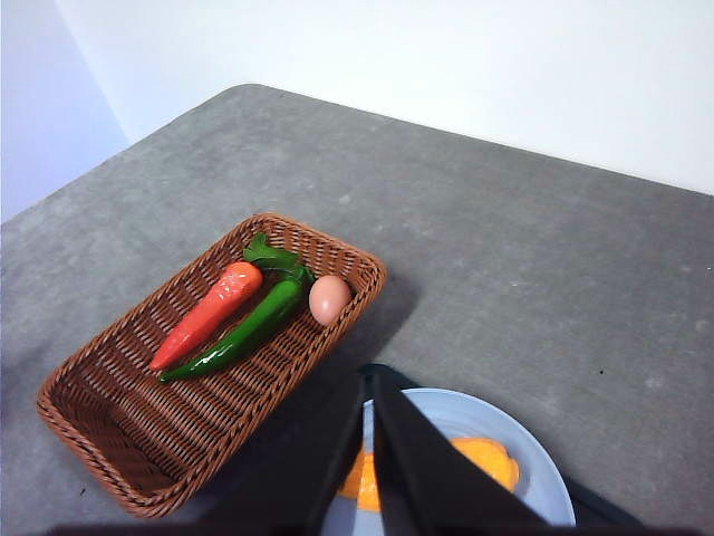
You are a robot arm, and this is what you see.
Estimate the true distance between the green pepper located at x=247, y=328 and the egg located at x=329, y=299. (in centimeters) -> 8.3
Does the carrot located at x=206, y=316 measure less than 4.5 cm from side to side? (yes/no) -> yes
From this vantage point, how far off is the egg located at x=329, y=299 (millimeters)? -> 482
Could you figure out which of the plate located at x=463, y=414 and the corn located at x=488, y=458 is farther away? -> plate
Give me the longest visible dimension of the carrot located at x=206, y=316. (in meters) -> 0.138
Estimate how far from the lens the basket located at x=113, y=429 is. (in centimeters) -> 45.1
